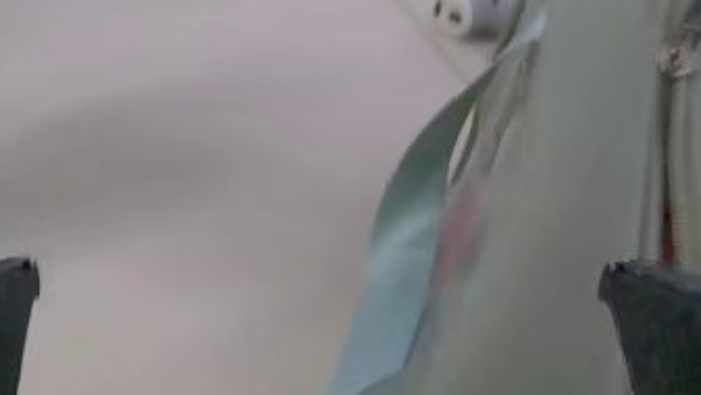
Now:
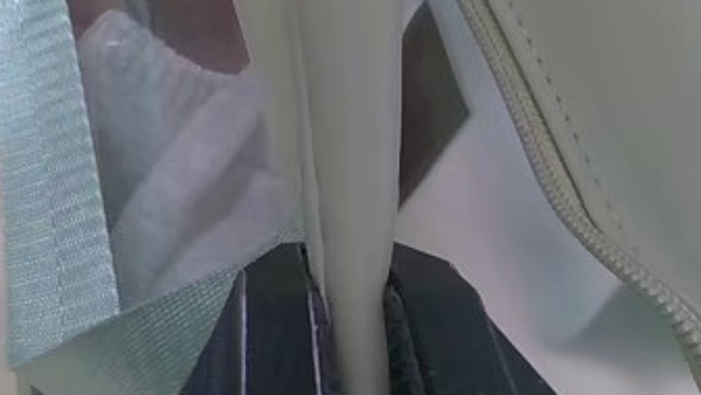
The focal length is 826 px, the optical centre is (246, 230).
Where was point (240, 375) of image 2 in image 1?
on the gripper
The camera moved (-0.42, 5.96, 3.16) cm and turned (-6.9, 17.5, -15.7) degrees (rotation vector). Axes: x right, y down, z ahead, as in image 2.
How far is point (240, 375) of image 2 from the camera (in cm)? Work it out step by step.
Same point in image 1: it moves with the camera, so can't triangulate
Estimated depth ≈ 6.6 cm
